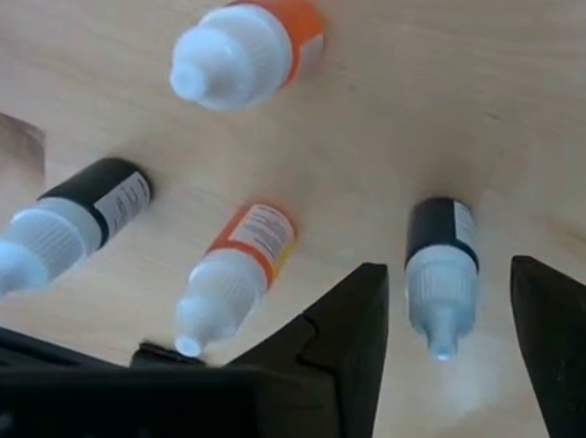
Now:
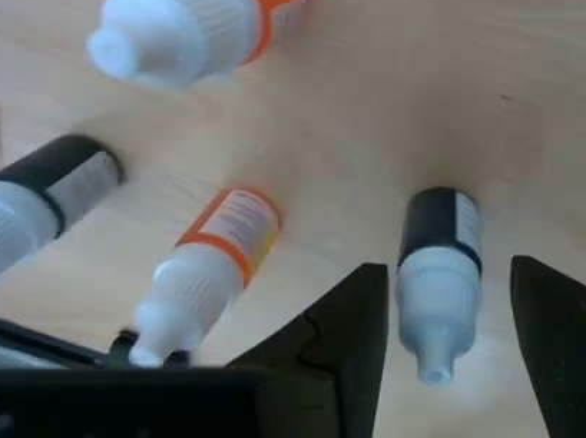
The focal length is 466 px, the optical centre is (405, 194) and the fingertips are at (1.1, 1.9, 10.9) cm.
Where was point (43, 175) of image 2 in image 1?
[90, 192]
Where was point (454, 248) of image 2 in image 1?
[454, 246]
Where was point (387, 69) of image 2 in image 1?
[392, 95]
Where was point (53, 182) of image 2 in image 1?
[98, 198]
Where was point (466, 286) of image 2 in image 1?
[466, 277]
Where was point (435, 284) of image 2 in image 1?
[440, 274]
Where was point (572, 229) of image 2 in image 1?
[555, 230]
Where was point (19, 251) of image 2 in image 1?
[72, 258]
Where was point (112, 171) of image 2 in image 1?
[145, 189]
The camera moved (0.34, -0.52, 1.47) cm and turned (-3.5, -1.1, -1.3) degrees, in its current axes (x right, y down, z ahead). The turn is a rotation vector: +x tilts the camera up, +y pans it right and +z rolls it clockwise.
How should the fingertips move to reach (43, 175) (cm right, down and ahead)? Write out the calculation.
In image 1: (90, 192)
Lens distortion: small
Without the rotation = (90, 192) rotated by (3.5, 1.1, 1.3) degrees = (103, 157)
Disparity in x = 103 - 43 = 60 px
Pixels from centre = 103 - 405 = -302 px
Depth = (focal length × move right - pixels from centre × move ahead) / disparity = (466 × 0.34 - (-302) × 1.47) / 60 = (158.44 - (-443.94)) / 60 = 602.38 / 60 = 10.0 cm
Right of the camera = (x - centre x) × depth / focal length = (43 - 405) × 10.0 / 466 = -7.8 cm
Down from the camera = (y - centre y) × depth / focal length = (175 - 194) × 10.0 / 466 = -0.4 cm
Offset = (right, down, depth) - fingertips = (-7.8, -0.4, 10.0) - (1.1, 1.9, 10.9) = (-8.9, -2.3, -0.9) cm
Between the fingers? no
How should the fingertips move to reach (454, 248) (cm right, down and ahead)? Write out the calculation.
In image 1: (454, 246)
Lens distortion: small
Without the rotation = (454, 246) rotated by (3.5, 1.1, 1.3) degrees = (462, 219)
Disparity in y = 219 - 248 = -29 px
Pixels from centre = 219 - 194 = 25 px
Depth = (focal length × move down - pixels from centre × move ahead) / disparity = (466 × (-0.52) - 25 × 1.47) / (-29) = (-242.32 - 36.75) / (-29) = -279.07 / (-29) = 9.6 cm
Right of the camera = (x - centre x) × depth / focal length = (454 - 405) × 9.6 / 466 = 1.0 cm
Down from the camera = (y - centre y) × depth / focal length = (248 - 194) × 9.6 / 466 = 1.1 cm
Offset = (right, down, depth) - fingertips = (1.0, 1.1, 9.6) - (1.1, 1.9, 10.9) = (-0.1, -0.8, -1.3) cm
Between the fingers? maybe
